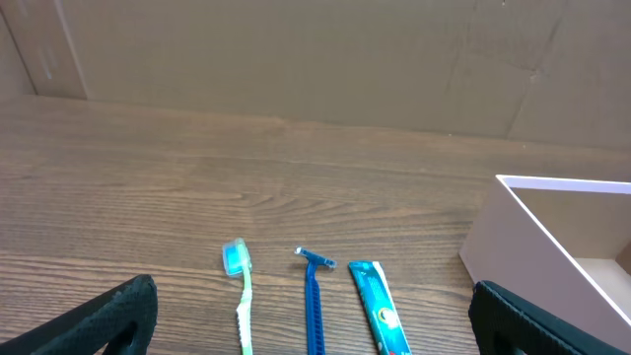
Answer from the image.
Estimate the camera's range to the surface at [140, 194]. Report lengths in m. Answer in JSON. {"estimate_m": 0.380}
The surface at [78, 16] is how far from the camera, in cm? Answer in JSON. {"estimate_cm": 51.7}
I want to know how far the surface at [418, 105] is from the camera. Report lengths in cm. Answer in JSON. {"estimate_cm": 59.2}
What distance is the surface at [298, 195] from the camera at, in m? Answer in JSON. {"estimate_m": 0.410}
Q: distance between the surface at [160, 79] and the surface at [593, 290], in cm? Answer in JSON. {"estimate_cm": 63.7}
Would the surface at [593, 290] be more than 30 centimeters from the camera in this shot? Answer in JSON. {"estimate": false}
